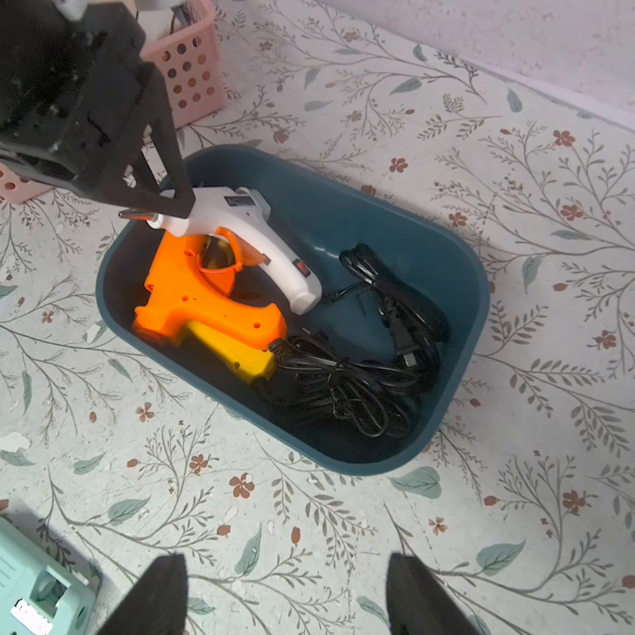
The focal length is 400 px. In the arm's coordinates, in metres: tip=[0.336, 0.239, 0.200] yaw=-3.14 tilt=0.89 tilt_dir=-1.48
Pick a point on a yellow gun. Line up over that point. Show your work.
Yellow gun: pixel (244, 355)
Where the gripper would land: (317, 559)
Offset right in the image ≈ -0.051 m
Offset up in the image ≈ 0.126 m
Image right, in the arm's axes = (cos(yaw), sin(yaw)) = (cos(-3.14), sin(-3.14)) = (-1.000, -0.002)
Image up, in the arm's axes = (-sin(yaw), cos(yaw)) = (0.002, -1.000)
Move = offset right · image right + offset up · image up = -0.051 · (-1.000, -0.002) + 0.126 · (0.002, -1.000) = (0.051, -0.126) m
New position = tip + move = (0.336, 0.239) + (0.051, -0.126) = (0.387, 0.113) m
Distance to move = √(0.051² + (-0.126)²) = 0.136 m
Lined up to begin with (within 0.02 m)? 0.136 ≥ 0.02, so no
